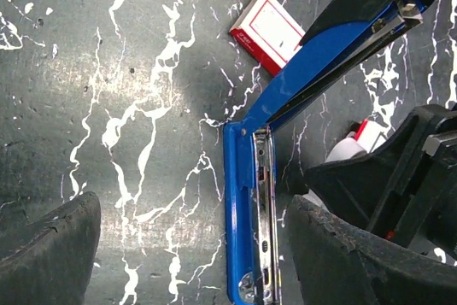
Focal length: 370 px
What's the z-distance of the metal channel seen at [266, 271] from the camera? Report lengths in mm.
Answer:
around 277 millimeters
How far should I advance the hand so its fingertips are level with the small red-and-white box seen at [266, 31]? Report lengths in mm.
Answer:
around 169 millimeters
What's the lateral misalignment of the metal channel seen at [266, 271] relative to the jaws? Report lengths in mm.
Answer:
right 54 millimeters
The small red-and-white box seen at [266, 31], relative to the gripper: left side or right side?
Answer:
right
